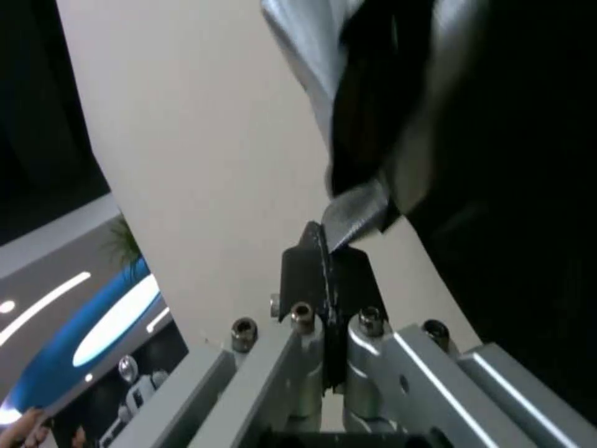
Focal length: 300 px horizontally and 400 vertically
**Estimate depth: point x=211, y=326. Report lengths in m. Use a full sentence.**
In camera coordinates, point x=211, y=326 has a depth of 1.115 m.

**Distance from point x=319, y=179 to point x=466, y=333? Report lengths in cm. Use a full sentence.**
The distance from point x=466, y=333 to point x=319, y=179 is 22.2 cm.

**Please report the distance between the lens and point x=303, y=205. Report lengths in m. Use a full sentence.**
The range from the camera to point x=303, y=205 is 0.454 m.

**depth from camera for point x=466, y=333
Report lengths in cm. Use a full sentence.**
From the viewpoint of this photo, point x=466, y=333 is 31.7 cm away.

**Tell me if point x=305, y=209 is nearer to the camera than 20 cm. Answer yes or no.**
no

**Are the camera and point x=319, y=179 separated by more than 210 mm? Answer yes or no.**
yes

